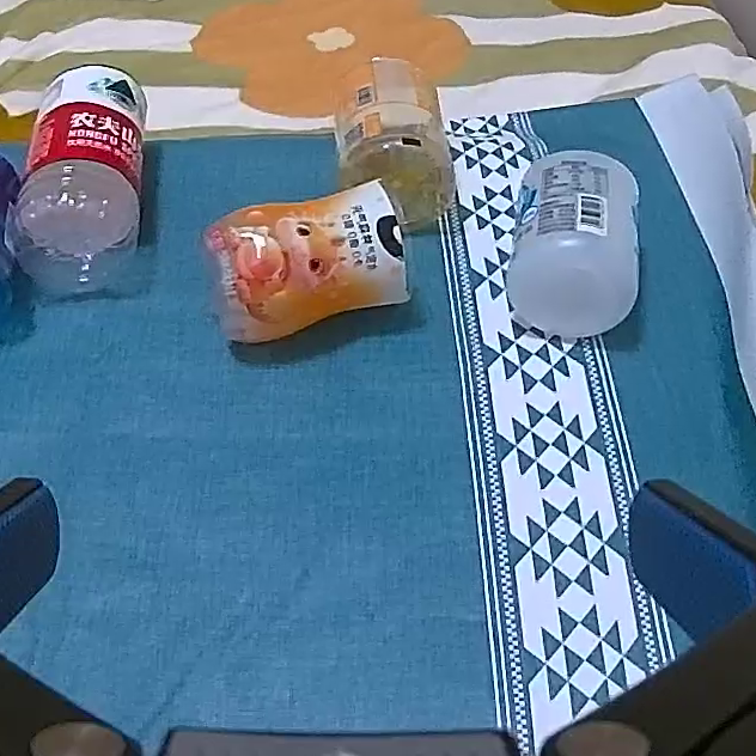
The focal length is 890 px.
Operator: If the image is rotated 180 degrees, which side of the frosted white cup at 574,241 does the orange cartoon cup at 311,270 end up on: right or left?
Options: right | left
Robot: right
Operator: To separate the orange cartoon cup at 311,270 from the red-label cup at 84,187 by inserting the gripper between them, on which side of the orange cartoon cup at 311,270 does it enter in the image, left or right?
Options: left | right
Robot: left
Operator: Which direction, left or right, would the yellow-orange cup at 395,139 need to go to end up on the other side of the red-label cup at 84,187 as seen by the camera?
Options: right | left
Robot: left
